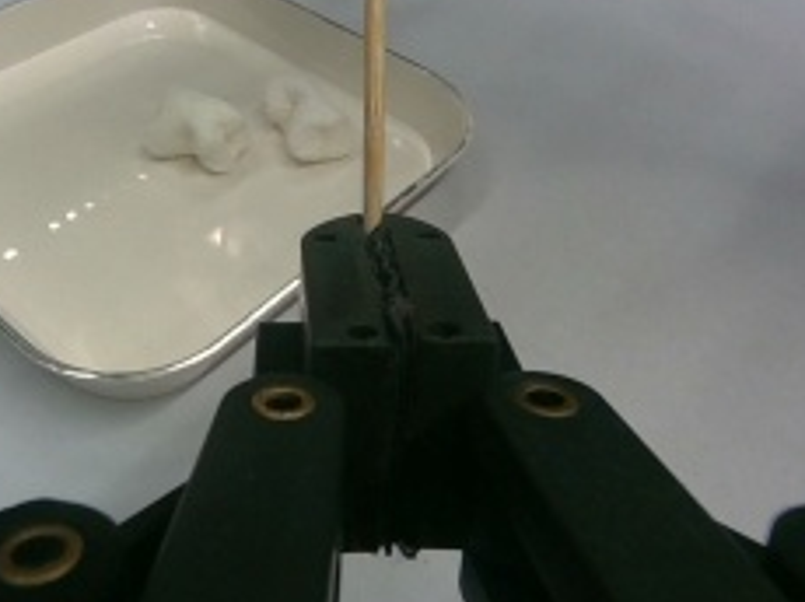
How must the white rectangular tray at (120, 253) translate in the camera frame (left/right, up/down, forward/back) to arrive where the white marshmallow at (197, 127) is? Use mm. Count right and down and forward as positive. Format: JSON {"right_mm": 17, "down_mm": -38, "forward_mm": 26}
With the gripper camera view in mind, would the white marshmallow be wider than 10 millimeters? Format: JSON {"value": true}
